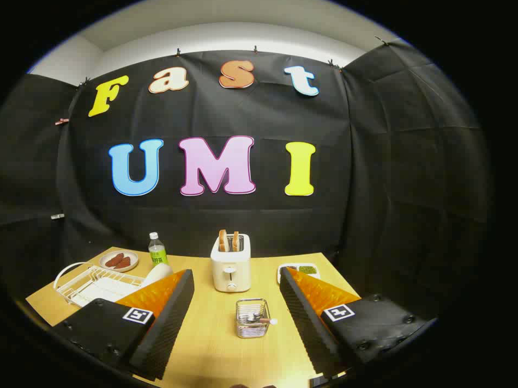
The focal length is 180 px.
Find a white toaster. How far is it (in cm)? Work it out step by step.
Location: (230, 262)
Edge pixels: (212, 263), (250, 262)
Apparent size = sqrt((250 - 212)^2 + (263 - 262)^2) = 38 px
Physical size: about 10.8 cm
Depth = focal length * physical size / apparent size = 180 * 10.8 / 38 = 51.2 cm
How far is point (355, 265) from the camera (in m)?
0.792
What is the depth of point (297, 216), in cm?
85.5
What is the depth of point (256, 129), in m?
0.776
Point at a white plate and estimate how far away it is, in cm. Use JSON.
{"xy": [111, 255], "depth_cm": 66.3}
